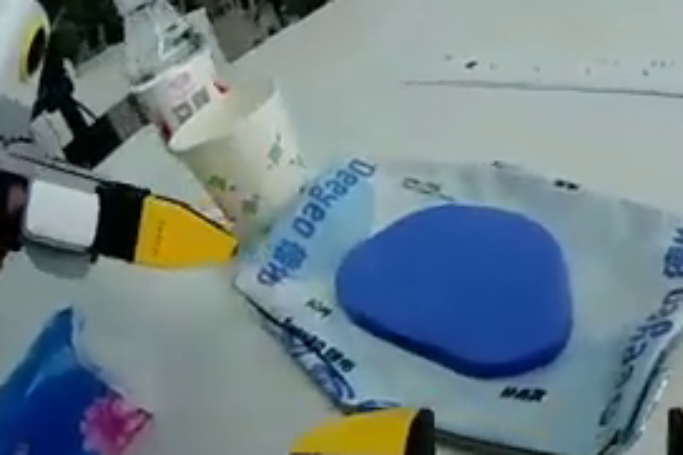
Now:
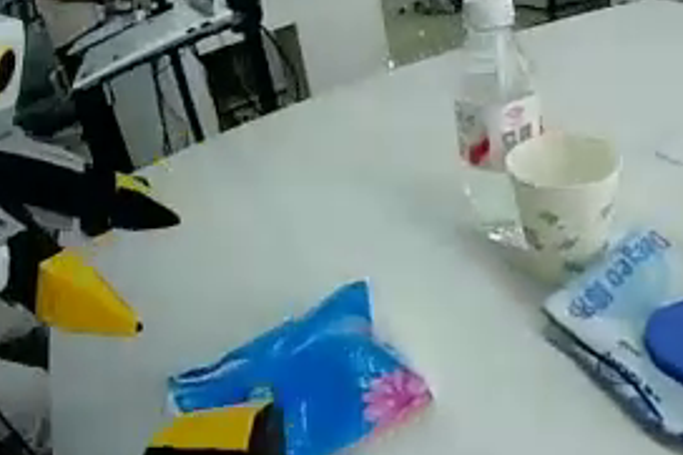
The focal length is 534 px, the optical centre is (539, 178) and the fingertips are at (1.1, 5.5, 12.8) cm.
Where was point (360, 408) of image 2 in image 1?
[80, 444]
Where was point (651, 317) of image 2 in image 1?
[342, 263]
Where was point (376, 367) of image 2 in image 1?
[91, 395]
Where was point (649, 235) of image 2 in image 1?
[349, 165]
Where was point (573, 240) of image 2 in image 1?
[253, 199]
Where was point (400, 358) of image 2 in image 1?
[108, 379]
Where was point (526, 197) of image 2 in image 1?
[194, 167]
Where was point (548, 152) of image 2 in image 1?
[216, 109]
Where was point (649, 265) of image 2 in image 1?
[347, 200]
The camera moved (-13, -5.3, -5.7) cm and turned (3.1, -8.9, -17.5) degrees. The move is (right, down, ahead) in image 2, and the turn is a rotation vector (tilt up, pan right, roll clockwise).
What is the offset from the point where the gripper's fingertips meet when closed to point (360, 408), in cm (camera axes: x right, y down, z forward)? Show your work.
Match in image 1: (80, 444)
Lens distortion: too large to triangulate
Depth ≈ 24.7 cm
Right of the camera ≈ -9.3 cm
Down from the camera ≈ 11.9 cm
From the fingertips = (right, down, depth) - fingertips = (-9.3, 11.9, 24.7) - (1.1, 5.5, 12.8) = (-10.4, 6.4, 11.9) cm
Between the fingers? no
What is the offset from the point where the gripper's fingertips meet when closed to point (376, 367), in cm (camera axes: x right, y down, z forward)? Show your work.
Match in image 1: (91, 395)
Lens distortion: too large to triangulate
Depth ≈ 26.1 cm
Right of the camera ≈ -8.7 cm
Down from the camera ≈ 10.0 cm
From the fingertips = (right, down, depth) - fingertips = (-8.7, 10.0, 26.1) - (1.1, 5.5, 12.8) = (-9.8, 4.5, 13.3) cm
Between the fingers? no
